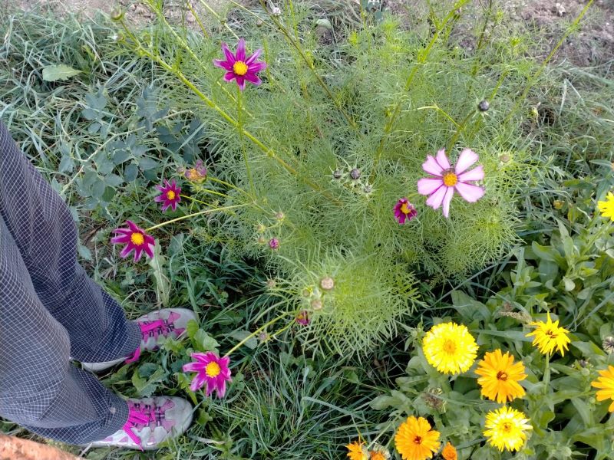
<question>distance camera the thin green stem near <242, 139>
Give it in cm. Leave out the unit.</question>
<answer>88.4</answer>
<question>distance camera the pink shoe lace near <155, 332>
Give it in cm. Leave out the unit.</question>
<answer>124.4</answer>
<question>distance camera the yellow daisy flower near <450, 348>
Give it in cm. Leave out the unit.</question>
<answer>90.8</answer>
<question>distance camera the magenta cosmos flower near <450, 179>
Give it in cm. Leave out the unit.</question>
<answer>86.5</answer>
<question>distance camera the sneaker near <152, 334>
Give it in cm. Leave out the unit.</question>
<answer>124.1</answer>
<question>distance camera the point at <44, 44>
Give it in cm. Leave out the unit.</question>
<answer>153.8</answer>
